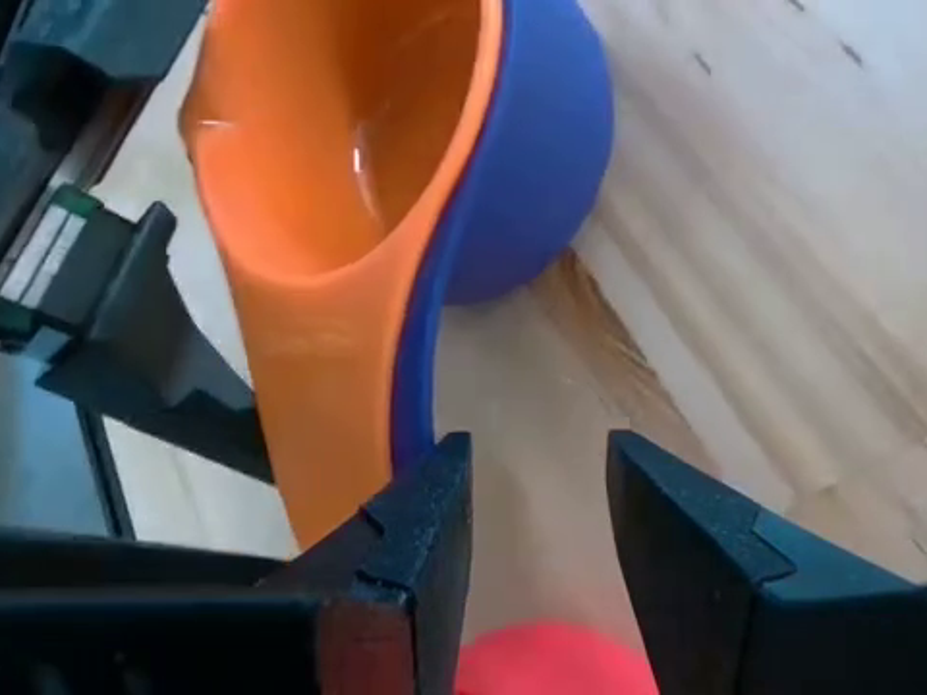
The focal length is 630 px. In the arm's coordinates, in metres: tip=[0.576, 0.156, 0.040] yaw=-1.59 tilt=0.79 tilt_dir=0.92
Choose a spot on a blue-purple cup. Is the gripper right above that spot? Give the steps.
Blue-purple cup: pixel (543, 136)
Going straight down, the gripper lands at: (638, 444)
Error right in the image: about 0.001 m
Error up in the image: about 0.055 m
Image right, in the arm's axes = (cos(yaw), sin(yaw)) = (cos(-1.59), sin(-1.59)) = (-0.019, -1.000)
Image up, in the arm's axes = (-sin(yaw), cos(yaw)) = (1.000, -0.019)
Move = error right * image right + error up * image up = 0.001 * (-0.019, -1.000) + 0.055 * (1.000, -0.019) = (0.055, -0.002) m
New position = tip + move = (0.576, 0.156) + (0.055, -0.002) = (0.631, 0.154) m
Length of the move = sqrt(0.055^2 + (-0.002)^2) = 0.055 m
Lined up (within 0.02 m)? 0.055 >= 0.02, so no
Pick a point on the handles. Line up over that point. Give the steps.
Handles: pixel (364, 416)
Going straight down, the gripper lands at: (638, 444)
Error right in the image: about -0.025 m
Error up in the image: about 0.007 m
Image right, in the arm's axes = (cos(yaw), sin(yaw)) = (cos(-1.59), sin(-1.59)) = (-0.019, -1.000)
Image up, in the arm's axes = (-sin(yaw), cos(yaw)) = (1.000, -0.019)
Move = error right * image right + error up * image up = -0.025 * (-0.019, -1.000) + 0.007 * (1.000, -0.019) = (0.007, 0.025) m
New position = tip + move = (0.576, 0.156) + (0.007, 0.025) = (0.583, 0.181) m
Length of the move = sqrt(0.007^2 + 0.025^2) = 0.026 m
Lined up before moving (within 0.02 m)? 0.026 >= 0.02, so no
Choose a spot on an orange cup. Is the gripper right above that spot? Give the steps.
Orange cup: pixel (340, 155)
Going straight down, the gripper lands at: (638, 444)
Error right in the image: about -0.064 m
Error up in the image: about 0.070 m
Image right, in the arm's axes = (cos(yaw), sin(yaw)) = (cos(-1.59), sin(-1.59)) = (-0.019, -1.000)
Image up, in the arm's axes = (-sin(yaw), cos(yaw)) = (1.000, -0.019)
Move = error right * image right + error up * image up = -0.064 * (-0.019, -1.000) + 0.070 * (1.000, -0.019) = (0.071, 0.063) m
New position = tip + move = (0.576, 0.156) + (0.071, 0.063) = (0.647, 0.219) m
Length of the move = sqrt(0.071^2 + 0.063^2) = 0.095 m
Lined up (within 0.02 m)? 0.095 >= 0.02, so no
